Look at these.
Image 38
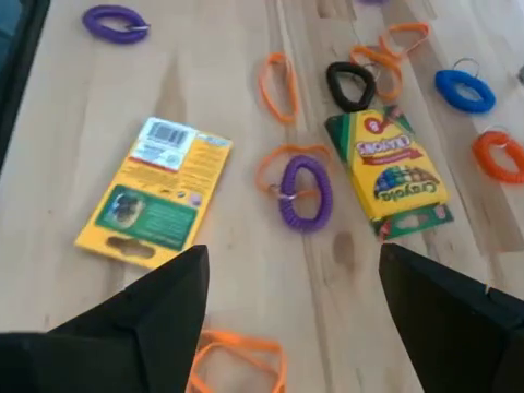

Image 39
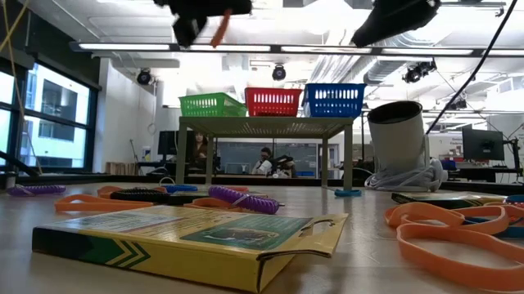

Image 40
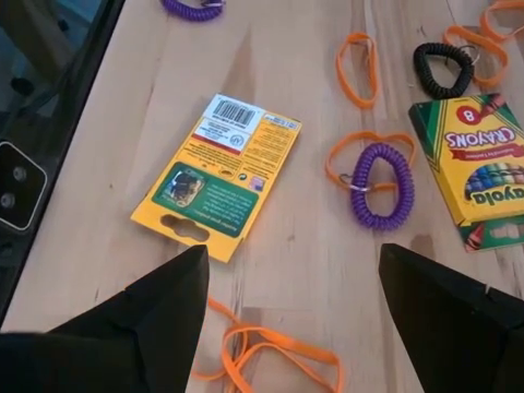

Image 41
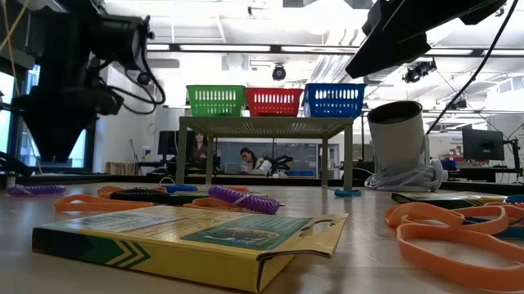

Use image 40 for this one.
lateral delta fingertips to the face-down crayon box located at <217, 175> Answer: left by 4.5 cm
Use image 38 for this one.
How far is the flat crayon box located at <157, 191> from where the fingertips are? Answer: about 17.2 cm
